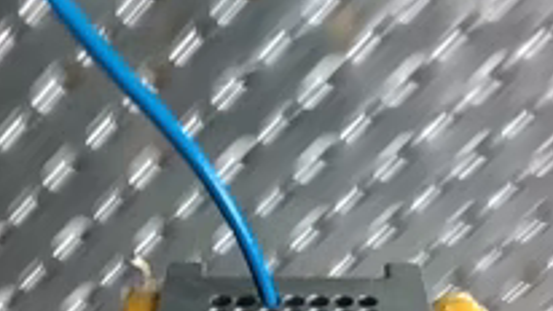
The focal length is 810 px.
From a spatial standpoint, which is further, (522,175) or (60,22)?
(522,175)

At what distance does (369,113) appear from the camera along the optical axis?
19.3 centimetres

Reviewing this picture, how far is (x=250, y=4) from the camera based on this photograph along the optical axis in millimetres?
178

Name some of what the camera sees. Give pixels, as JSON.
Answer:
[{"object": "blue cable", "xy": [124, 76]}]

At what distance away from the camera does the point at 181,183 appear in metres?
0.198

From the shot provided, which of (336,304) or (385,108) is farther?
(385,108)

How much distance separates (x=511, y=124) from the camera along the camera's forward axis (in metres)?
0.198

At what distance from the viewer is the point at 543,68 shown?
19.1cm

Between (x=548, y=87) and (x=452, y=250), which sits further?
(x=452, y=250)

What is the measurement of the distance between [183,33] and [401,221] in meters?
0.075

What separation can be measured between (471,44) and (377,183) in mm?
41

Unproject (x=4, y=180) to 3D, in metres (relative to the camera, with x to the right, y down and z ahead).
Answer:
(-0.065, 0.006, 0.193)

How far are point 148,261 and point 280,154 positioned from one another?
4.5cm

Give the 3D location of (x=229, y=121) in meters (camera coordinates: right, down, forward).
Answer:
(-0.011, -0.008, 0.191)

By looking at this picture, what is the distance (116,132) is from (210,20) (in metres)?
0.035

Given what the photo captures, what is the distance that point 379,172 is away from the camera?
0.661ft

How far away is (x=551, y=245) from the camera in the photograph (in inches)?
8.54

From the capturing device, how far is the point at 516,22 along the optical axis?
7.30 inches
